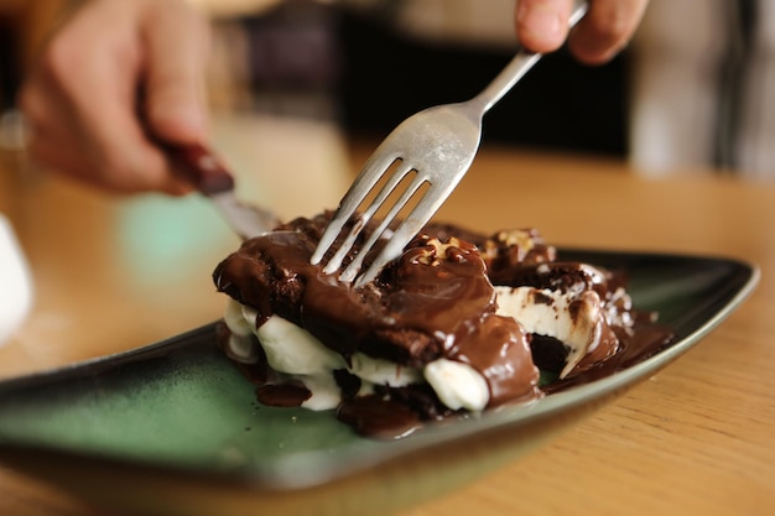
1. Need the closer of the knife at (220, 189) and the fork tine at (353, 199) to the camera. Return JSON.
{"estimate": "fork tine"}
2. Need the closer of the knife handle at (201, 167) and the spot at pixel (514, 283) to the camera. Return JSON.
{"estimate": "spot at pixel (514, 283)"}
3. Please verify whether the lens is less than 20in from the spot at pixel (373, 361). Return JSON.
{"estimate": true}
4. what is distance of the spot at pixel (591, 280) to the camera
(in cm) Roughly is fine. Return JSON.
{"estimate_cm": 36}
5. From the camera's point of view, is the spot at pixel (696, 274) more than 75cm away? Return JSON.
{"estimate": false}
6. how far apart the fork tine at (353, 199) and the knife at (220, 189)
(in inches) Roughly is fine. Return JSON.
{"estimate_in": 4}
